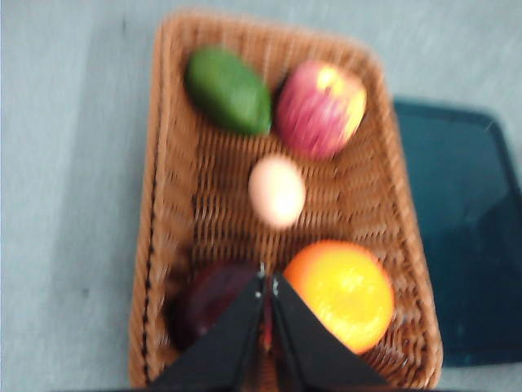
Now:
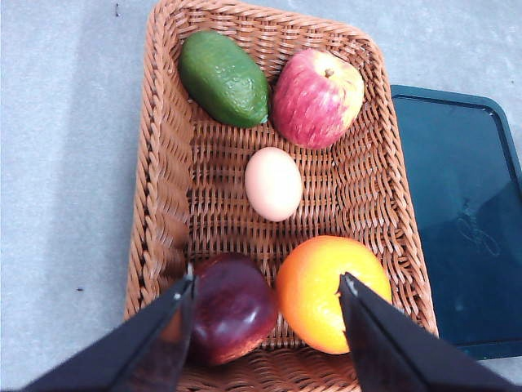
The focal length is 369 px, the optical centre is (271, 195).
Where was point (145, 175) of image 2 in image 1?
[152, 182]
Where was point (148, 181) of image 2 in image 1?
[155, 188]
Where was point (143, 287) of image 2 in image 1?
[150, 289]
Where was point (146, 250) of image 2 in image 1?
[152, 254]
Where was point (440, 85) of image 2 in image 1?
[440, 96]
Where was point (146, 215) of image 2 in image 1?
[152, 220]
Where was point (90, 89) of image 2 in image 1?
[98, 97]
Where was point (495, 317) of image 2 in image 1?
[496, 325]
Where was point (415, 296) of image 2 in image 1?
[418, 301]
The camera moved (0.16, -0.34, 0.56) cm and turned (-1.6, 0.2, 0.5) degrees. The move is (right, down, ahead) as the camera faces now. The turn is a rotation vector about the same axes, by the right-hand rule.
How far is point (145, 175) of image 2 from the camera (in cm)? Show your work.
In image 1: (152, 182)
Lens distortion: small
Corrected for the turn = (152, 182) rotated by (1.6, -0.2, -0.5) degrees = (150, 173)
Disparity in x = 150 - 145 = 5 px, too small to triangulate
Estimated depth ≈ 23.5 cm
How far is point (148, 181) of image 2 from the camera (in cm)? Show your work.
In image 1: (155, 188)
Lens distortion: small
Corrected for the turn = (155, 188) rotated by (1.6, -0.2, -0.5) degrees = (153, 179)
Disparity in x = 153 - 148 = 5 px, too small to triangulate
Estimated depth ≈ 23.7 cm
